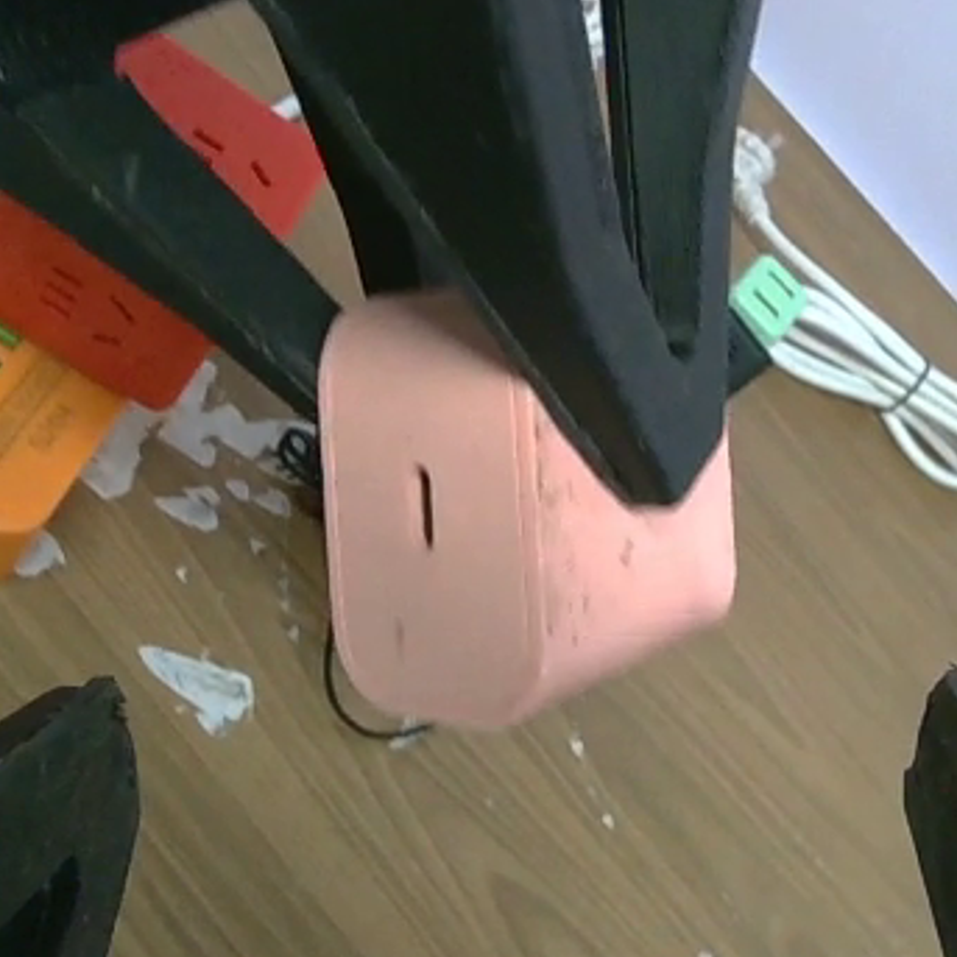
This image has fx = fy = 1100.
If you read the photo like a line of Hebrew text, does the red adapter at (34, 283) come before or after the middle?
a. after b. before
a
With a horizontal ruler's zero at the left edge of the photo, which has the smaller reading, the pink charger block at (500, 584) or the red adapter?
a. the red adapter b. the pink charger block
a
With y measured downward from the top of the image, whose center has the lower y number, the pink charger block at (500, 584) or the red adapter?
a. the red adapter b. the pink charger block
a
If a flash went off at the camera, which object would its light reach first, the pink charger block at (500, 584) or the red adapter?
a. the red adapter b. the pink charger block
b
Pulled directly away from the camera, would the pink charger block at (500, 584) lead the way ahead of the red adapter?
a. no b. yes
a
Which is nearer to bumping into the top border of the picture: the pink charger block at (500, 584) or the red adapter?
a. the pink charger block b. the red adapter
b
